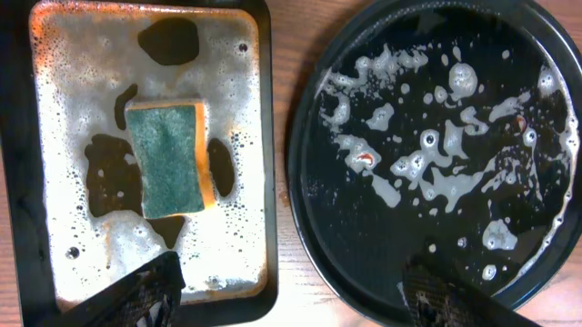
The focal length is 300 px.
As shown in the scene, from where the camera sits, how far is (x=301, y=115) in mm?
267

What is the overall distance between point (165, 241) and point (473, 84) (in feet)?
1.112

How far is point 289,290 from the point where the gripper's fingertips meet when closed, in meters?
0.217

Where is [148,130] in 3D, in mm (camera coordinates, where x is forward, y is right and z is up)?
(224, -110, 26)

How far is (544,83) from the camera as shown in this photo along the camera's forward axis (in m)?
0.326

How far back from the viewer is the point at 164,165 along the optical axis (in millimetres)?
230

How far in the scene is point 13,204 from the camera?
209 mm

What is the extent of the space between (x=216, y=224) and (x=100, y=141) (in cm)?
11.7

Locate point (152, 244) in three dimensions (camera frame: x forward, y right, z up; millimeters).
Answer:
(251, -120, -69)

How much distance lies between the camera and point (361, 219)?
0.295 m

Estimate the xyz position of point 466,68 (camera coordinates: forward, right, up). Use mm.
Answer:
(305, 181, 99)

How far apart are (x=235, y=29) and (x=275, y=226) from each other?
176 mm

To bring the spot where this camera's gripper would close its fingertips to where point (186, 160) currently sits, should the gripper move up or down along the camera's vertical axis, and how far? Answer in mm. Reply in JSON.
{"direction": "up", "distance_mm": 36}

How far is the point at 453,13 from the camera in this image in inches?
11.58

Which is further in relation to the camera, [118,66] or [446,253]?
[446,253]

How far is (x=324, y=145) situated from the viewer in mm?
281

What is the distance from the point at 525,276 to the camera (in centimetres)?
33.9

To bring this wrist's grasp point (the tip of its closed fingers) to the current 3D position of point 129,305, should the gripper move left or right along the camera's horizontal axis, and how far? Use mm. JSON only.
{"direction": "left", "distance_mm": 36}

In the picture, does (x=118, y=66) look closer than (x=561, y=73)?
Yes

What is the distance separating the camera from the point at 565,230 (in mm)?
342

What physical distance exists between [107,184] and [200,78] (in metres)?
0.116

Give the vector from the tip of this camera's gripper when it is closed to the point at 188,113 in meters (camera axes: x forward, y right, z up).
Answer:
(0.133, -0.080, 0.072)

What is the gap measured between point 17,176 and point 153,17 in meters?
0.157

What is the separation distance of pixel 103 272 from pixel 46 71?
0.166m
